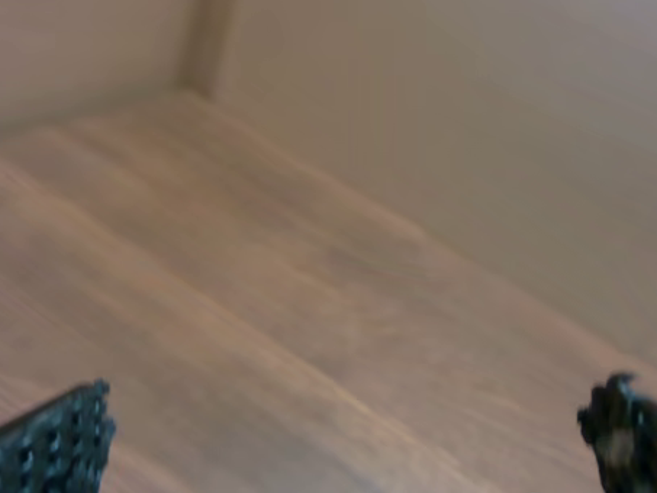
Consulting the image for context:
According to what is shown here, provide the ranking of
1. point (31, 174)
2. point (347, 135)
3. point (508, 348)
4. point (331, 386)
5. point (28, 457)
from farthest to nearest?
1. point (347, 135)
2. point (508, 348)
3. point (31, 174)
4. point (331, 386)
5. point (28, 457)

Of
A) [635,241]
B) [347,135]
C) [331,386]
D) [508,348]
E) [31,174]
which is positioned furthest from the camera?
[347,135]

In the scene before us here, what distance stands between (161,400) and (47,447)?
1.117 ft

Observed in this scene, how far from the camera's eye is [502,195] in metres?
0.699

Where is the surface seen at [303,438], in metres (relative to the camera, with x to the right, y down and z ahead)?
(-0.021, 0.167, 0.410)

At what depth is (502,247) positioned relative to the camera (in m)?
0.732

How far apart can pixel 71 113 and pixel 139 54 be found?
147 millimetres

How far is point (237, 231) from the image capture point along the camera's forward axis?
0.590 metres

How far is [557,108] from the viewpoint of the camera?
0.621 m

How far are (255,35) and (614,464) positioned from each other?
79.0 centimetres

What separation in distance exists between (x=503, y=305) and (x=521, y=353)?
87 mm

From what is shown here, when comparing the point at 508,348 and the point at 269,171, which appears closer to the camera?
the point at 508,348

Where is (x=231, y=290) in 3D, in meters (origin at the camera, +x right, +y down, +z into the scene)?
(-0.105, 0.048, 0.511)

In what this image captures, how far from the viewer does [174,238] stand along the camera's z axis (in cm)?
54.1

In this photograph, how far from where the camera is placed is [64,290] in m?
0.437

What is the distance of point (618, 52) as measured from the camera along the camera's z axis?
0.568m

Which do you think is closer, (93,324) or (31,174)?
(93,324)

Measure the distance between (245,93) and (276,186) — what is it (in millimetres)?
211

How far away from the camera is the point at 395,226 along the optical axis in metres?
0.738

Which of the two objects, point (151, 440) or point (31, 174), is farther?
point (31, 174)

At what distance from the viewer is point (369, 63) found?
0.699m

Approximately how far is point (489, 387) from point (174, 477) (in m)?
0.355

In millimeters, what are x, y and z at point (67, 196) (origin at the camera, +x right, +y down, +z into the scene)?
(-293, -56, 531)
